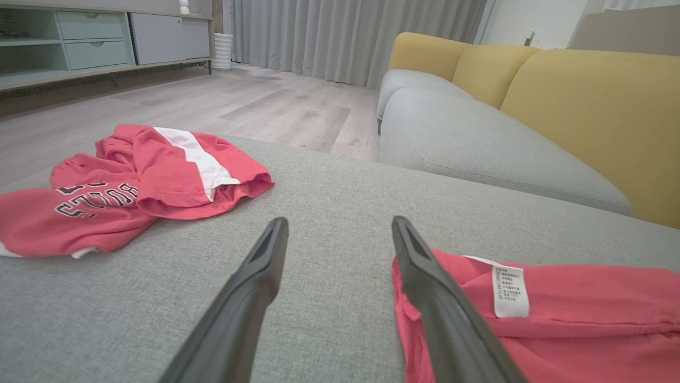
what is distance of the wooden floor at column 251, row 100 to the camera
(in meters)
2.070
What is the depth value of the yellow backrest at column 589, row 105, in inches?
34.1
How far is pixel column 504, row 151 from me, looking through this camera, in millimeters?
651
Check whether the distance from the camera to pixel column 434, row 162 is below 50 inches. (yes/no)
yes
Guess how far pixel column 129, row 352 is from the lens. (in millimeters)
143
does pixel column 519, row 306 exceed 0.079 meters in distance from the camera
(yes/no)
yes
